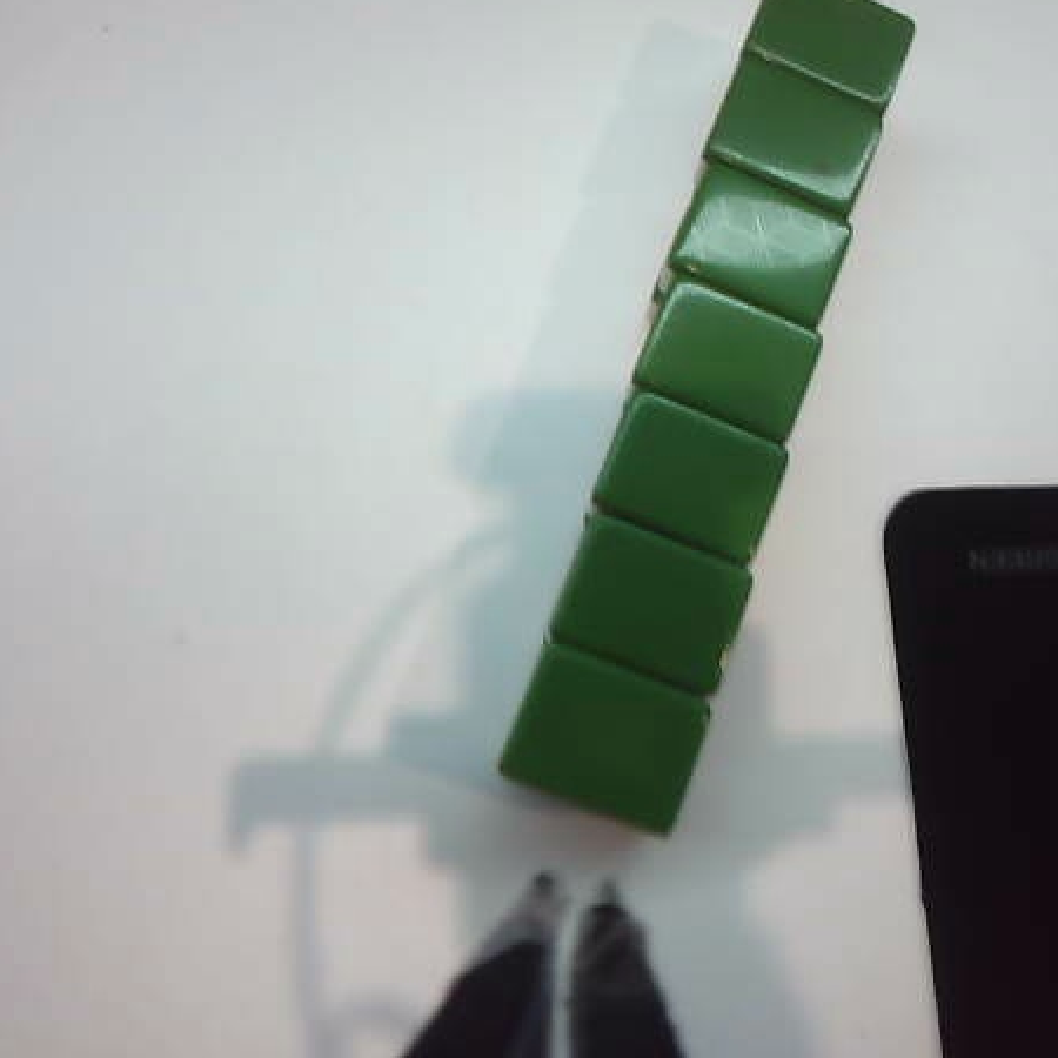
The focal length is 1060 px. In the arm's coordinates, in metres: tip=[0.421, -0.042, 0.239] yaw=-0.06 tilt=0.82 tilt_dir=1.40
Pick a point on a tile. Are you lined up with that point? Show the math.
Tile: at (603, 739)
Spot straight below the gripper: (545, 864)
Error right in the picture ~ 0.011 m
Error up in the picture ~ 0.029 m
Picture right, in the arm's axes = (cos(yaw), sin(yaw)) = (cos(-0.06), sin(-0.06)) = (0.998, -0.060)
Picture up, in the arm's axes = (-sin(yaw), cos(yaw)) = (0.060, 0.998)
Move = error right * picture right + error up * picture up = 0.011 * (0.998, -0.060) + 0.029 * (0.060, 0.998) = (0.013, 0.028) m
Target = tip + move = (0.421, -0.042) + (0.013, 0.028) = (0.434, -0.014) m
Distance to move = sqrt(0.013**2 + 0.028**2) = 0.031 m
Lined up (within 0.02 m)? 0.031 >= 0.02, so no
